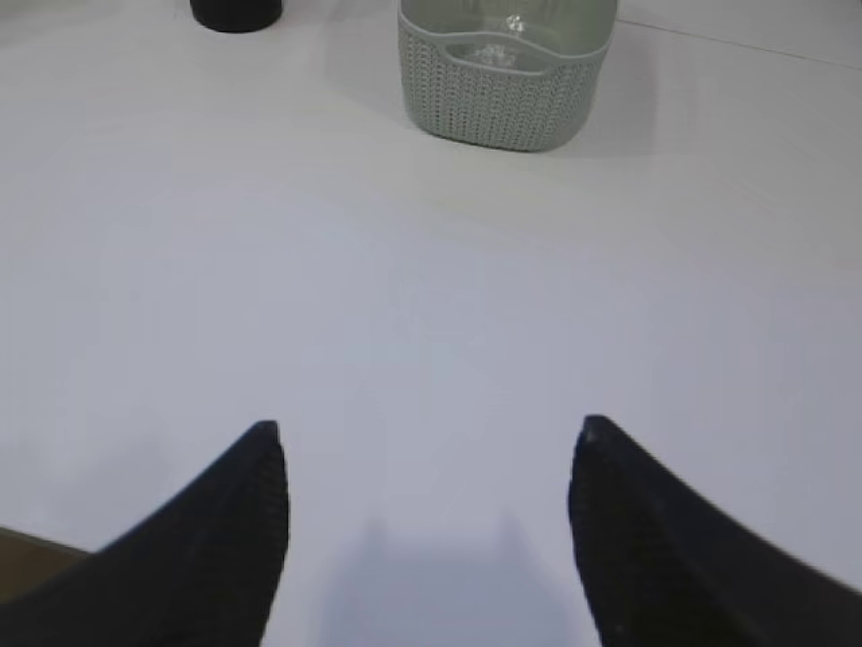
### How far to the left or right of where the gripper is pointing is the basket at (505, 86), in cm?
right by 6.0 centimeters

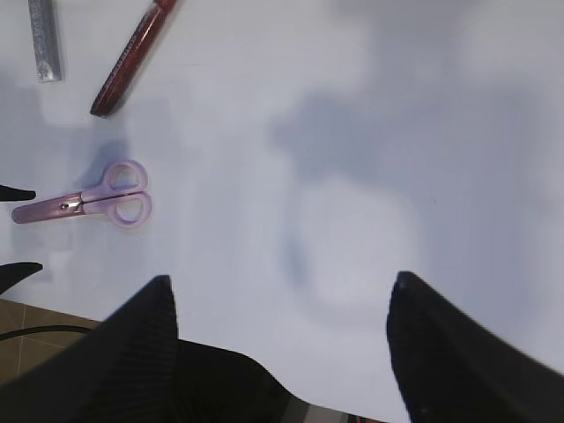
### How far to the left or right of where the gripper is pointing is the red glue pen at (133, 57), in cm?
left by 10.6 centimeters

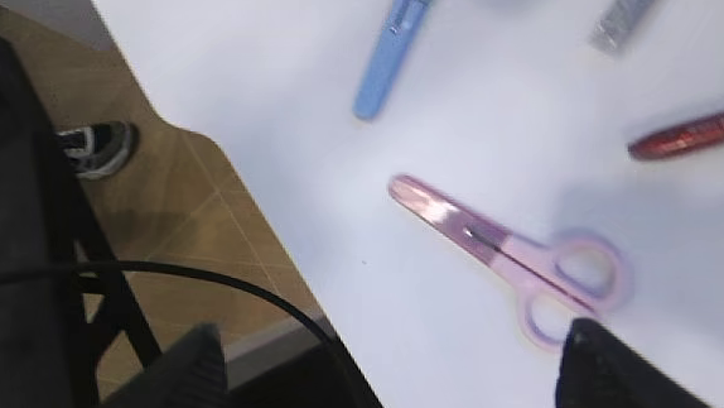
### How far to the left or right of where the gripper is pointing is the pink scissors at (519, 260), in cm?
right by 6.2 centimeters

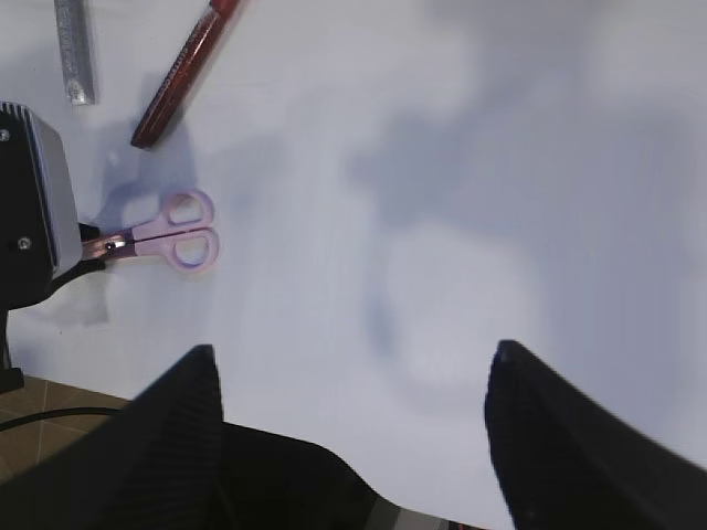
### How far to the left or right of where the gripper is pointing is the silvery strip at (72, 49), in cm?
left by 17.4 centimeters

